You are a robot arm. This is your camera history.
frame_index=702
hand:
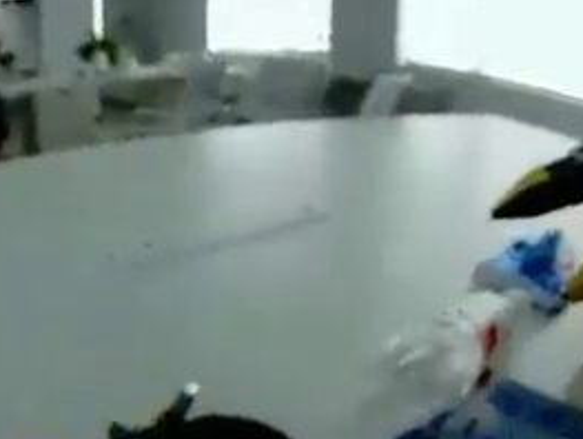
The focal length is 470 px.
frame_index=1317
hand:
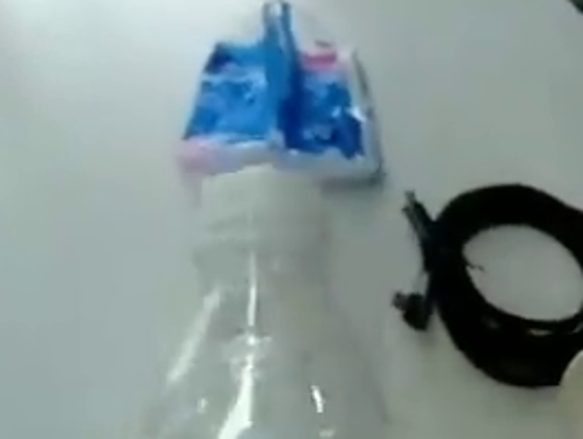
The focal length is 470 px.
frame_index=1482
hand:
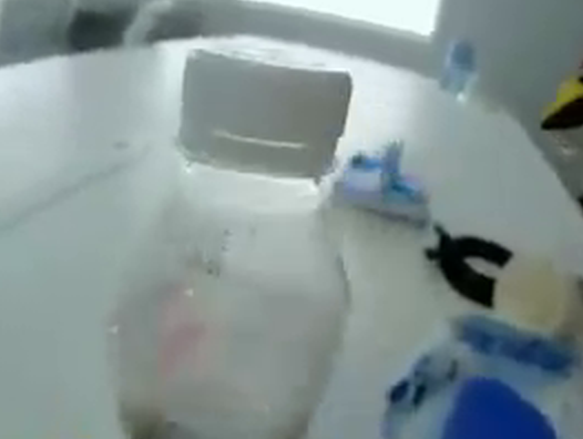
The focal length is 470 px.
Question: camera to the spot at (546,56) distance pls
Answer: 205.1 cm

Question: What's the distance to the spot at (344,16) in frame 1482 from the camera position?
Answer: 237.4 cm

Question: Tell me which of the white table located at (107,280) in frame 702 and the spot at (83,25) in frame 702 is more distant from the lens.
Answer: the spot at (83,25) in frame 702

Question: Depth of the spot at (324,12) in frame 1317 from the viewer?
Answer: 38.1 cm

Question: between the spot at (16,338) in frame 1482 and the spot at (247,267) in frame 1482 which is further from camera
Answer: the spot at (16,338) in frame 1482

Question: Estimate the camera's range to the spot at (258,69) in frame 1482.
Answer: 8.0 cm

